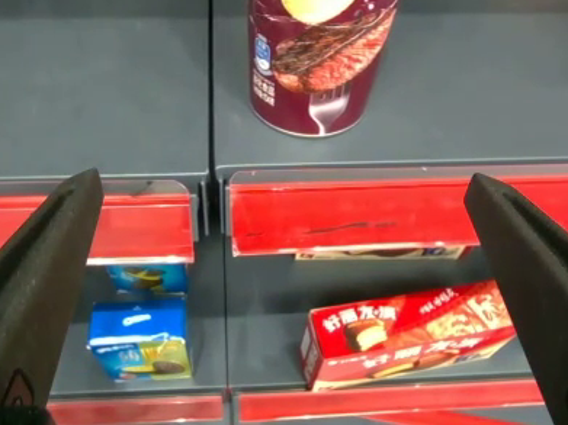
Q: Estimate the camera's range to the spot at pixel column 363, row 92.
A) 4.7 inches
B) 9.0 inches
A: B)
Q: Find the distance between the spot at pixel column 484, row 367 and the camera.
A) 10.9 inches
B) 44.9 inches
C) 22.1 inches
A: C)
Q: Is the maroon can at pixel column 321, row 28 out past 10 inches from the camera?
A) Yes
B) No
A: B)
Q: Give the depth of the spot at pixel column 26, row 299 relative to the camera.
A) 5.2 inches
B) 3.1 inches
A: B)
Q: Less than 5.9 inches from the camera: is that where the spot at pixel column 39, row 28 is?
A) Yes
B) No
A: B)
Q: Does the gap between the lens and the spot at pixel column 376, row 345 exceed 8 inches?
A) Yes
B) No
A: A)
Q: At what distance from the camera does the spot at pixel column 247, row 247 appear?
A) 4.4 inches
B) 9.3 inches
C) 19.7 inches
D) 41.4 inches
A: B)
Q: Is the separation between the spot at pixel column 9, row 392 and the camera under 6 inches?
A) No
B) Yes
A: B)
